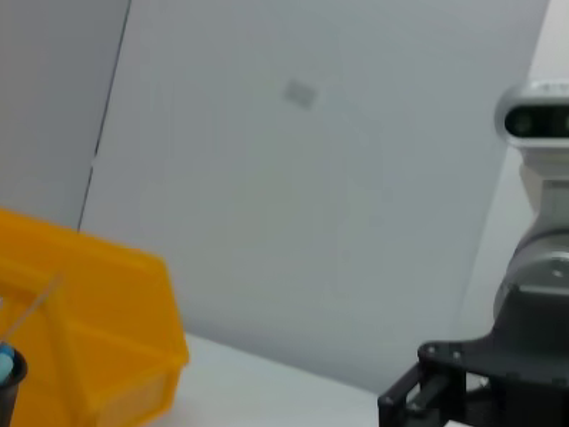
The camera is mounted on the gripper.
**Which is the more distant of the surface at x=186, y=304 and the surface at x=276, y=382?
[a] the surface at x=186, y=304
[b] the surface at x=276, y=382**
a

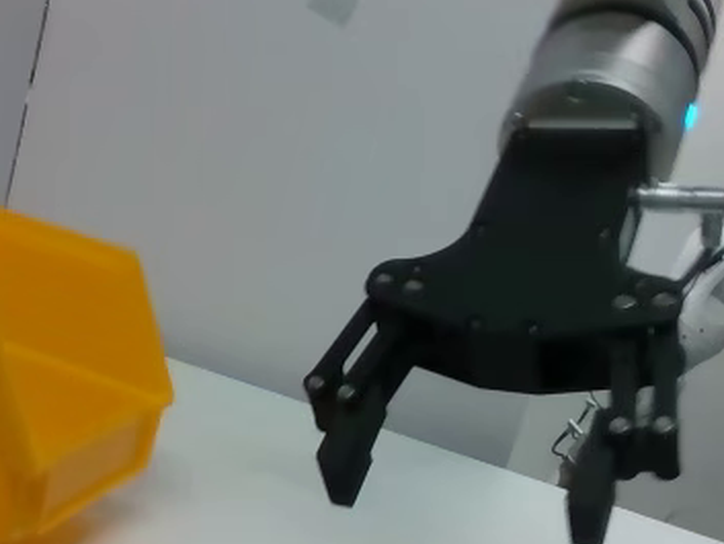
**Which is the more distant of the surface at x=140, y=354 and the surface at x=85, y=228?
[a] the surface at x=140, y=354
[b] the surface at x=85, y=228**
b

